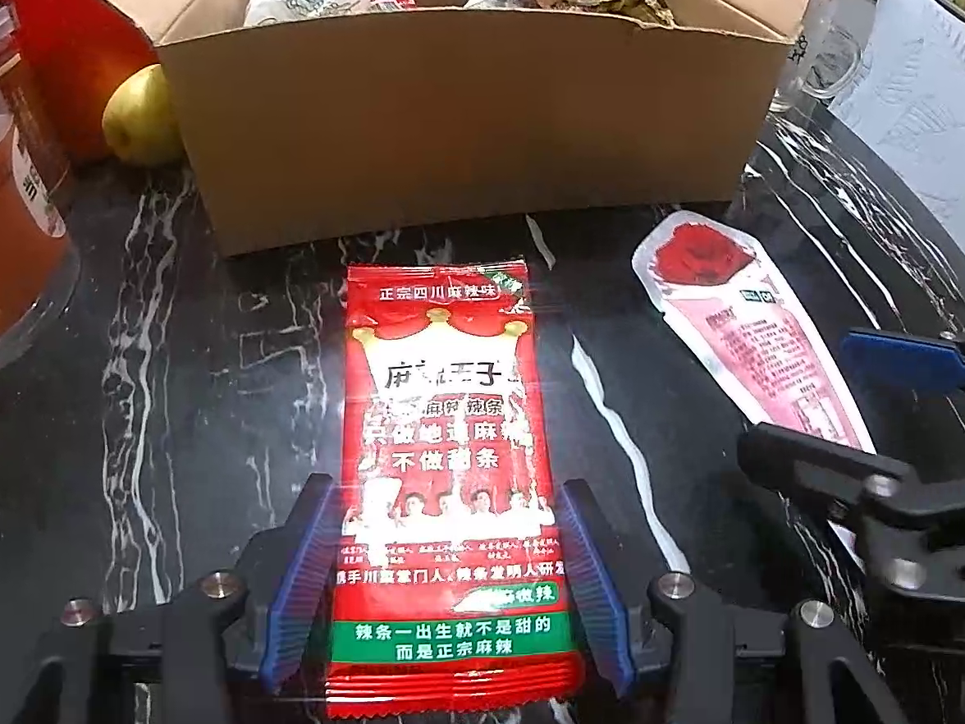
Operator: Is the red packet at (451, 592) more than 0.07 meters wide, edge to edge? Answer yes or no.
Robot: No
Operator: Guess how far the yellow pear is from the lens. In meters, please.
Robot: From the lens, the yellow pear is about 0.186 meters away.
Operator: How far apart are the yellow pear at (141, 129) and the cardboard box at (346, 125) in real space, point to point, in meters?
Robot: The actual distance between the yellow pear at (141, 129) and the cardboard box at (346, 125) is close to 0.123 meters.
